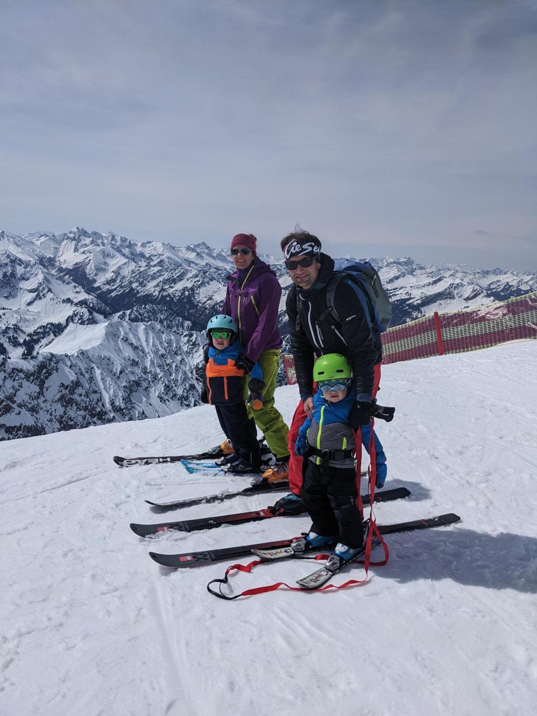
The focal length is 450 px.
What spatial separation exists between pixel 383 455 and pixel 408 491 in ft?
3.27

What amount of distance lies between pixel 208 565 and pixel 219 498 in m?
1.29

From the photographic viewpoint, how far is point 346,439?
339 cm

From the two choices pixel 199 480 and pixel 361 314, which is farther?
pixel 199 480

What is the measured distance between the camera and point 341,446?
11.1 feet

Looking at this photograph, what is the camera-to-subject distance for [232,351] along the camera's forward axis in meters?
5.09

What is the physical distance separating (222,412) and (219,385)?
0.39 m

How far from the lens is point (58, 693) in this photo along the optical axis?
2230 millimetres

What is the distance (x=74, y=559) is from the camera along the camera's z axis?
138 inches

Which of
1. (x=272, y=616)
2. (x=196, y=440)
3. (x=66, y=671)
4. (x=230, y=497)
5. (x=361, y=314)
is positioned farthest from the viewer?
(x=196, y=440)

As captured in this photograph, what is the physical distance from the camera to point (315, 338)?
3738 mm

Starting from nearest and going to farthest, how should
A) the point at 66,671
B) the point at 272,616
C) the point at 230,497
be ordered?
the point at 66,671
the point at 272,616
the point at 230,497

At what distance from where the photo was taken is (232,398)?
505 cm

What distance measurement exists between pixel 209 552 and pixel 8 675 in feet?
4.83

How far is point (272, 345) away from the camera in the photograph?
5090 millimetres

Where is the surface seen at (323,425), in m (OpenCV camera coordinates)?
(0.42, 0.52, 3.46)

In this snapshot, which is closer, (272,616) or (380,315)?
(272,616)

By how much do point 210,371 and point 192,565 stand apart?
2.24 m

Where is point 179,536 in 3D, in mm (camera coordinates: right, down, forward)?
(-774, 1546, 3885)

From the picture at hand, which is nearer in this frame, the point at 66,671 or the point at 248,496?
the point at 66,671

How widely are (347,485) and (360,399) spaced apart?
668mm

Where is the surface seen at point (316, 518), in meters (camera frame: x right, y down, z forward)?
(0.39, 1.32, 3.68)

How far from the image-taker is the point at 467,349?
1592cm
